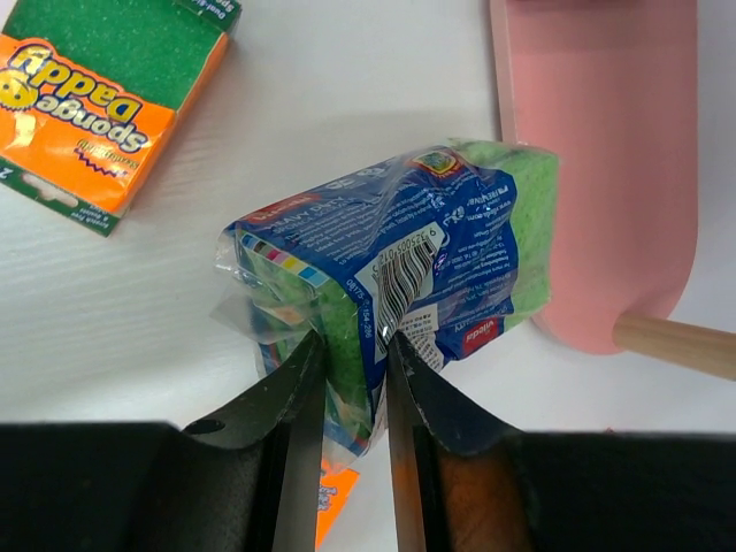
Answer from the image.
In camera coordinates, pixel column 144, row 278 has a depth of 251 millimeters.
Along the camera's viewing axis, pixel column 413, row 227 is 128 millimeters out.
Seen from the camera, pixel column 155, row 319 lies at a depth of 255 millimeters.
